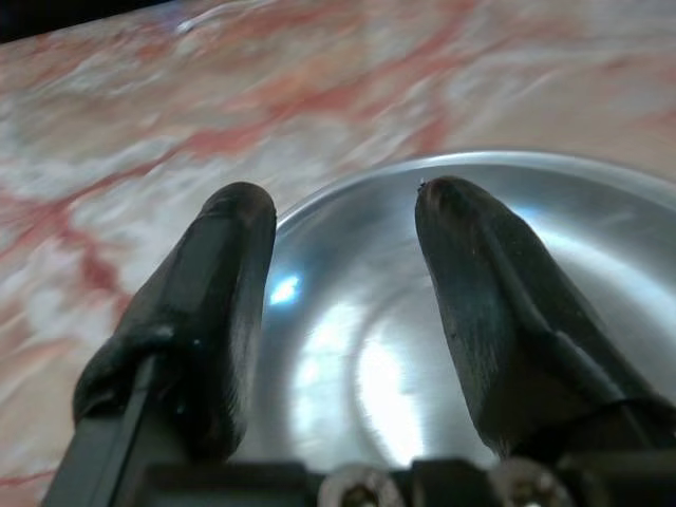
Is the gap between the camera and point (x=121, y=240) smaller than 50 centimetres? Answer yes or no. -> yes
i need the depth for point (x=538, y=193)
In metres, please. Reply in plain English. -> Measured from the camera, point (x=538, y=193) is 0.172 metres away.
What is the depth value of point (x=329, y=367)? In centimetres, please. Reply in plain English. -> The depth of point (x=329, y=367) is 15.8 centimetres.
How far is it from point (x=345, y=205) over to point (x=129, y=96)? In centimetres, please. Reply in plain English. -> The distance of point (x=345, y=205) from point (x=129, y=96) is about 33.7 centimetres.
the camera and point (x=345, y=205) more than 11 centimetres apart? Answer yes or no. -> yes
